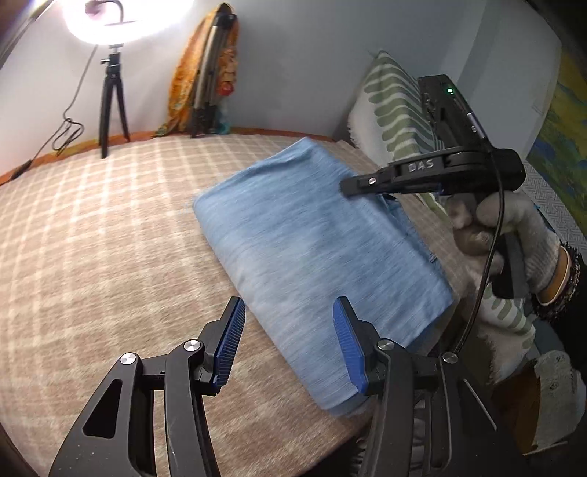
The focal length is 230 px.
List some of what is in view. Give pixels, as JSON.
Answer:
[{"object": "blue pants", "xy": [316, 257]}]

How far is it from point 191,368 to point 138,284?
6.90 inches

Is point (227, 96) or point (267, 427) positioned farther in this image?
point (227, 96)

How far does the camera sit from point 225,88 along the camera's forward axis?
1.304 ft

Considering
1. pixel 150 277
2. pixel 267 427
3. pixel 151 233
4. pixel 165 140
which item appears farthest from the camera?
pixel 165 140

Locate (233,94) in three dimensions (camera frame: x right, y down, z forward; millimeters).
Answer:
(-142, -374, 471)

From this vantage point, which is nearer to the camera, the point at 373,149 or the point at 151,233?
the point at 151,233

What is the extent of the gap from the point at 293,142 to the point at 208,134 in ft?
0.753

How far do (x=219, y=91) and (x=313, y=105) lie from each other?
331 millimetres

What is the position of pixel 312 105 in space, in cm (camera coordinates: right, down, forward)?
(6.5, -43.2, 61.7)

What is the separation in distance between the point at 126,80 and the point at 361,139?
2.230ft

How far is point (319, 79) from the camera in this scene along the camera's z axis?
21.77 inches

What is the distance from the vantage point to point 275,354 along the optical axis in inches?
7.39

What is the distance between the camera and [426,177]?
0.140 m

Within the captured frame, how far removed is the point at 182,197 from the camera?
29.8 cm

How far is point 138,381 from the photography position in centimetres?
5.5

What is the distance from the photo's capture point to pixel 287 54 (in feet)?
1.458

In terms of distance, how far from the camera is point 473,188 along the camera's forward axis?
0.133 metres
